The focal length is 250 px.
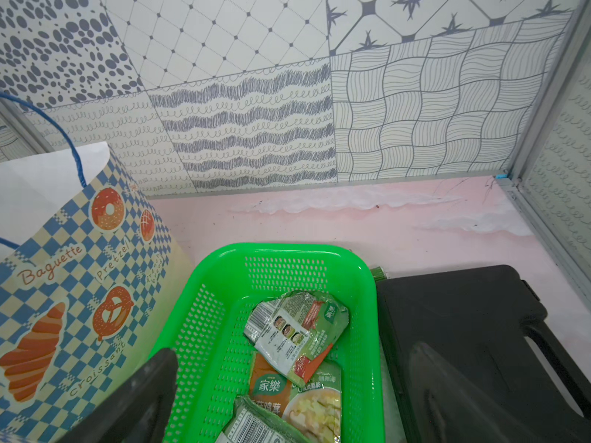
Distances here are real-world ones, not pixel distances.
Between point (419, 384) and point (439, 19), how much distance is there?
53.5 centimetres

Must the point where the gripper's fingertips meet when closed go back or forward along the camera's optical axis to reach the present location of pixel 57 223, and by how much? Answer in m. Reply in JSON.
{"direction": "forward", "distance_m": 0.121}

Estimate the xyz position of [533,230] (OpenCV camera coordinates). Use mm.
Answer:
(429, 15, 456)

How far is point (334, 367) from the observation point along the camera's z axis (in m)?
0.340

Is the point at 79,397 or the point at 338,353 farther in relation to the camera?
the point at 338,353

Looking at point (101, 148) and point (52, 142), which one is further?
point (52, 142)

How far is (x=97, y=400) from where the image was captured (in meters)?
0.265

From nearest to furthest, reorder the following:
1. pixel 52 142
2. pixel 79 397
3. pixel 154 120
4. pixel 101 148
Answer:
pixel 79 397
pixel 101 148
pixel 154 120
pixel 52 142

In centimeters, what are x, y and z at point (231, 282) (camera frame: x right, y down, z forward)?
(-10.8, 9.6, 41.6)

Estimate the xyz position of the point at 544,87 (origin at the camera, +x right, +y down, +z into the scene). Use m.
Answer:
(0.458, -0.231, 0.461)

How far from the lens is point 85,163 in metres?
0.334

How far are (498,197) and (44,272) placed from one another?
698 mm

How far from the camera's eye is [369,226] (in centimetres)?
51.4

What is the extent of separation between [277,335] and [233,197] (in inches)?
15.16

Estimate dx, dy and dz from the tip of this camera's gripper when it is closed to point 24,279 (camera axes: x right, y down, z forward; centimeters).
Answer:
(-21.5, -0.6, 9.6)

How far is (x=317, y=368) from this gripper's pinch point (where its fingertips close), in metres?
0.283

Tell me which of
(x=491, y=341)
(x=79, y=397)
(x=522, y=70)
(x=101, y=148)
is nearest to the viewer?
(x=79, y=397)

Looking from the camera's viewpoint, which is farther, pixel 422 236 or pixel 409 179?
pixel 409 179

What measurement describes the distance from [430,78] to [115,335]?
628 millimetres

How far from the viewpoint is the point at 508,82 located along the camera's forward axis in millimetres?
470

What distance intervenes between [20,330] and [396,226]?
0.527 m

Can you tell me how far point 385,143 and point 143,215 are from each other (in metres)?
0.504

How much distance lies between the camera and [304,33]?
0.447m

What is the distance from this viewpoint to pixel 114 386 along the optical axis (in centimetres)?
28.3

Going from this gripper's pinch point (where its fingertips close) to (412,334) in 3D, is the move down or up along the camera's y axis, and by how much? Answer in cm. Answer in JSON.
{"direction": "down", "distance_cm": 7.6}

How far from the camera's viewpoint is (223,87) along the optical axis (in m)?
0.524

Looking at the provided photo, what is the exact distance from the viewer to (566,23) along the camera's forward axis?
0.407 metres
